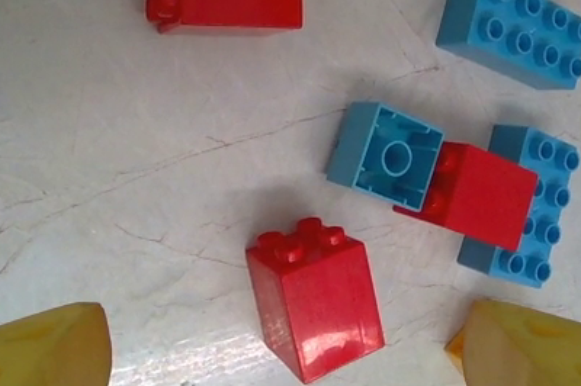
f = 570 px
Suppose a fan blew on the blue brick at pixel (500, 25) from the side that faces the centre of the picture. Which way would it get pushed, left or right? right
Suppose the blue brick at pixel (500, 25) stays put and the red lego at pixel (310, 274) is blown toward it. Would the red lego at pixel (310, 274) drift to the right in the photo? yes
